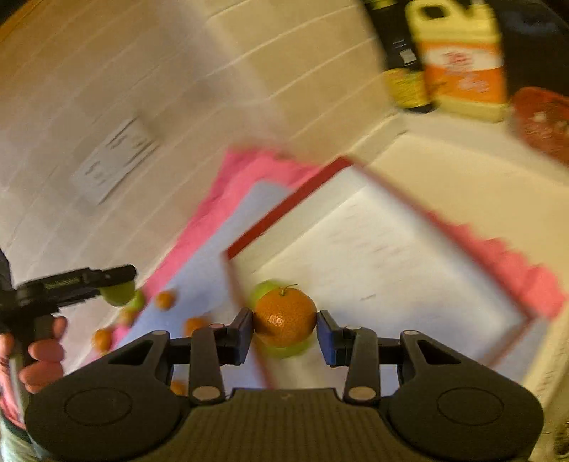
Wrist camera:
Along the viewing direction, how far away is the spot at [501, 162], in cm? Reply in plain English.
The estimated depth of the spot at [501, 162] from the camera is 32.1cm.
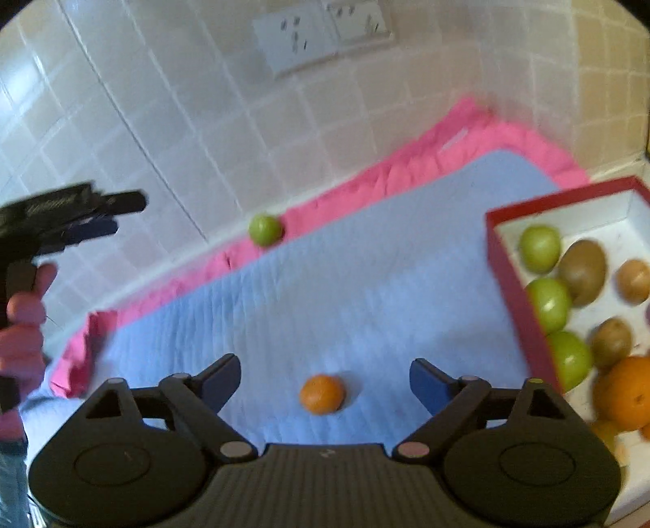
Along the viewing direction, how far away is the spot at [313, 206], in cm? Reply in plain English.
The estimated depth of the spot at [313, 206] from the camera is 42.0cm.
